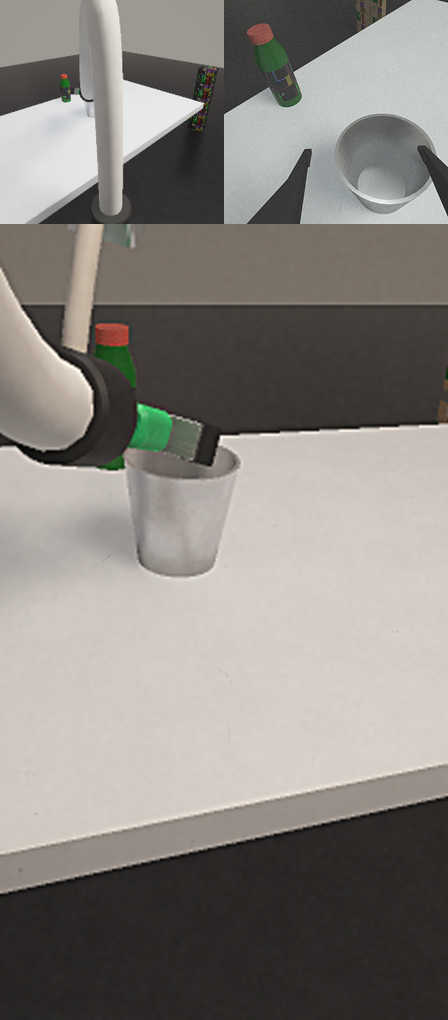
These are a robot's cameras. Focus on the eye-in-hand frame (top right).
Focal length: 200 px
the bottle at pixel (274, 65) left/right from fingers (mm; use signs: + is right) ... -107
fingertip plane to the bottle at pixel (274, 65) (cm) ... 15
